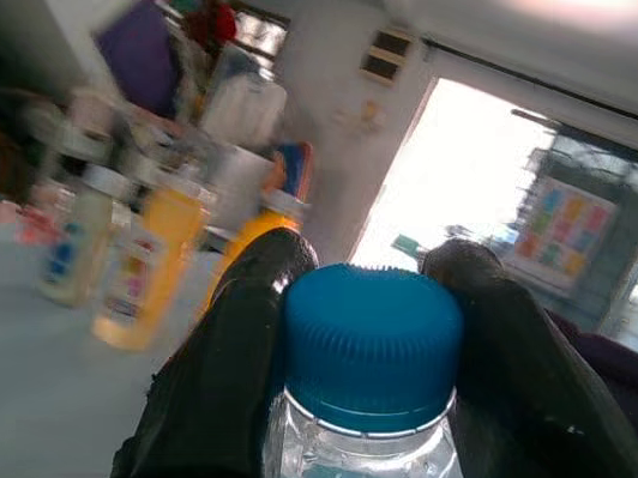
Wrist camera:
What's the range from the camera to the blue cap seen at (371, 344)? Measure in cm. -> 6.8
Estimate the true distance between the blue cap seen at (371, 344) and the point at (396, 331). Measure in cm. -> 0.4
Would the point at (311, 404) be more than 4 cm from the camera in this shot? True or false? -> true
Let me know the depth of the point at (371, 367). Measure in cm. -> 6.8
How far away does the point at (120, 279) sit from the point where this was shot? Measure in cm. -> 41.6
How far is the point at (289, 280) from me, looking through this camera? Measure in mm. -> 81
